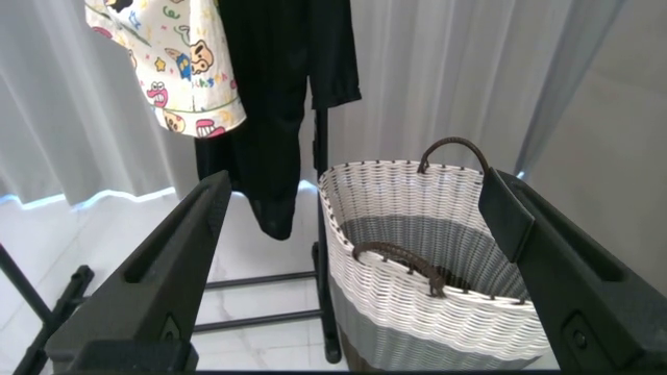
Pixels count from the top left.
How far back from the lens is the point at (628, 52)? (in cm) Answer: 99.7 cm
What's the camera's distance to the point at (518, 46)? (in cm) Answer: 121.1 cm
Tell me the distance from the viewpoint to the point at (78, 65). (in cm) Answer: 111.1 cm
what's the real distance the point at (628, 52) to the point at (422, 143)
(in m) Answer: 0.676 m
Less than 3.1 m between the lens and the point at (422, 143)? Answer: yes
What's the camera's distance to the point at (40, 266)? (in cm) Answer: 104.1 cm
